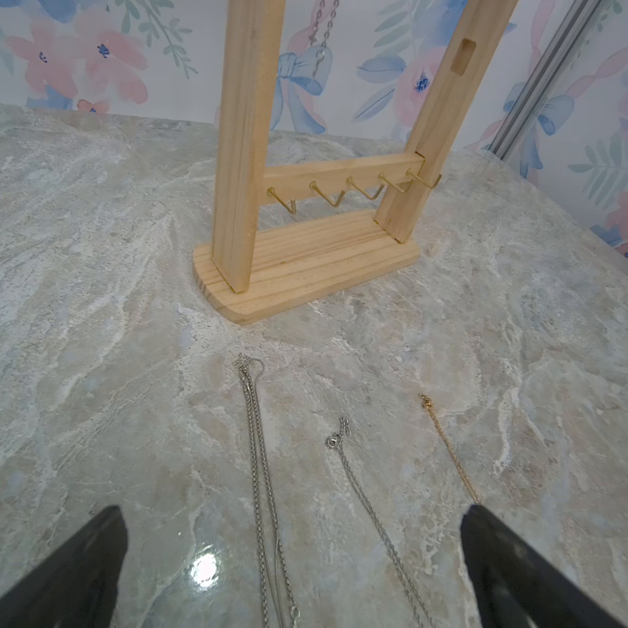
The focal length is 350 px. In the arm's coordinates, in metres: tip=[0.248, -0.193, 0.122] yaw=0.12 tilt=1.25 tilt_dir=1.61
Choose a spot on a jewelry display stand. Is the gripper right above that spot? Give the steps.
Jewelry display stand: at (267, 271)
Where the gripper would land: (245, 594)
Gap right in the picture ~ -0.004 m
Gap up in the picture ~ 0.216 m
Picture right, in the arm's axes = (cos(yaw), sin(yaw)) = (cos(0.12), sin(0.12)) = (0.993, 0.120)
Picture up, in the arm's axes = (-sin(yaw), cos(yaw)) = (-0.120, 0.993)
Move = gap right * picture right + gap up * picture up = -0.004 * (0.993, 0.120) + 0.216 * (-0.120, 0.993) = (-0.030, 0.214) m
Target = tip + move = (0.248, -0.193) + (-0.030, 0.214) = (0.218, 0.021) m
Distance to move = sqrt((-0.030)**2 + 0.214**2) = 0.216 m
Lined up (within 0.02 m)? 0.216 >= 0.02, so no
